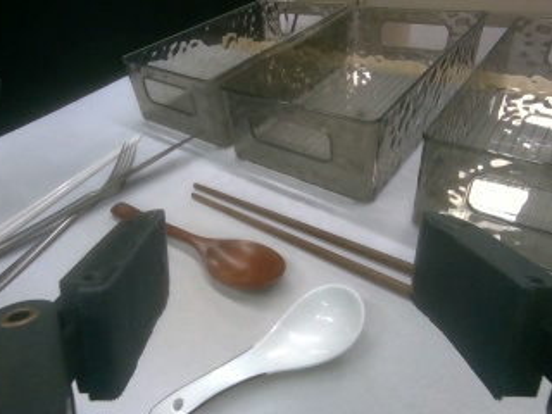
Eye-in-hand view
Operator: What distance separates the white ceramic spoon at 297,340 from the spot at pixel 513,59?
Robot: 38.5 cm.
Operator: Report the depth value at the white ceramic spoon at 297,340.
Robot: 21.7 cm.
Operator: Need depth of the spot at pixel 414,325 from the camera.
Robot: 22.9 cm.
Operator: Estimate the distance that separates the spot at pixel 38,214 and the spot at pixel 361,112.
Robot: 35.0 cm.
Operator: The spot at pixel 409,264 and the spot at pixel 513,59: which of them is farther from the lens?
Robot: The spot at pixel 513,59.
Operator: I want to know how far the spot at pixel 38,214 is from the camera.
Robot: 35.0 cm.
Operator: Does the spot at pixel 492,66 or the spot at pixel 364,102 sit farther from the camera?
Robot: The spot at pixel 364,102.
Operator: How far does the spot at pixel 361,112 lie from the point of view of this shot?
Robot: 42.1 cm.
